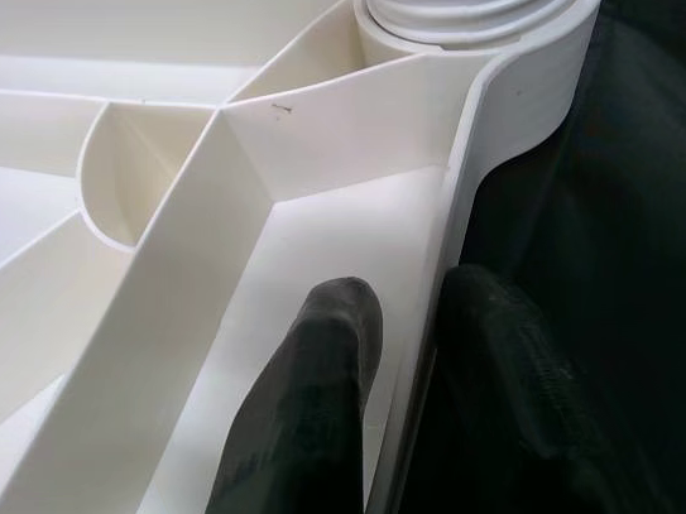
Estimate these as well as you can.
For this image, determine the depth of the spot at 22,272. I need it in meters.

Roughly 0.128 meters from the viewpoint.

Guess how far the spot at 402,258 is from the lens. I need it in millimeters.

Somewhere near 131 millimeters.

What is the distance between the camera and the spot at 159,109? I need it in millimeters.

The camera is 139 millimeters from the spot at 159,109.

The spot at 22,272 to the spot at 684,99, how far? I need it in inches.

Approximately 6.6 inches.

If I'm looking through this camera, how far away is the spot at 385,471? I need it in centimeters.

Maybe 7.6 centimeters.

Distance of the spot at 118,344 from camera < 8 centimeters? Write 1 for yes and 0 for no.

0

